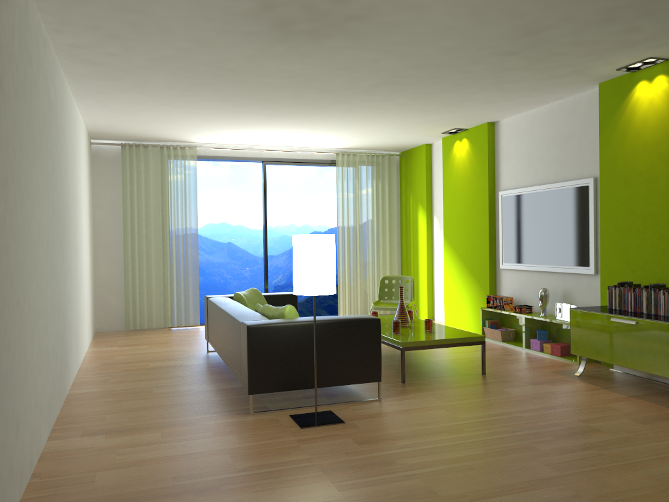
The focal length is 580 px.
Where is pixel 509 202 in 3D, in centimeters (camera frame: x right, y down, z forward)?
(207, -57, 683)

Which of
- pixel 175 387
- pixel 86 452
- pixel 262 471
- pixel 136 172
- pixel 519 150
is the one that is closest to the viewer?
pixel 262 471

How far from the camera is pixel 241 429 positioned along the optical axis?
3706mm

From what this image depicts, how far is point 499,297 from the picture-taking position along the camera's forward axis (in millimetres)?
6701

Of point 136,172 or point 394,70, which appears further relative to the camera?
point 136,172

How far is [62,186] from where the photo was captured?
459cm

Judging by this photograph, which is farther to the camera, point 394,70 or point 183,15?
point 394,70

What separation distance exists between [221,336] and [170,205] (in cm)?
352

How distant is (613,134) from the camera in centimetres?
525

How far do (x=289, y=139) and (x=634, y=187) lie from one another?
457 cm

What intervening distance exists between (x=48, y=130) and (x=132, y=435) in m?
2.08

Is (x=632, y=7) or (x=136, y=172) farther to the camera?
(x=136, y=172)

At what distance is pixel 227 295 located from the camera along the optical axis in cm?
630

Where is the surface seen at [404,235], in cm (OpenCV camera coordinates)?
(113, -25, 933)

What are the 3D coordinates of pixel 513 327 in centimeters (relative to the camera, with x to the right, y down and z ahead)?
(210, 89, 680)

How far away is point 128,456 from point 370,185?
6.51 meters

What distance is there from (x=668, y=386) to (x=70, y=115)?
18.5 ft

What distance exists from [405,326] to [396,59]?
2.50m

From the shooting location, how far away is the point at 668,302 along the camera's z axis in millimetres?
4439

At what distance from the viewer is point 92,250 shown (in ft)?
25.4

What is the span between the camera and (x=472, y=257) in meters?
7.49

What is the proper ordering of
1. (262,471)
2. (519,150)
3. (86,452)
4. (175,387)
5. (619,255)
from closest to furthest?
(262,471) → (86,452) → (175,387) → (619,255) → (519,150)

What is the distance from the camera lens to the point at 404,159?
30.4 feet
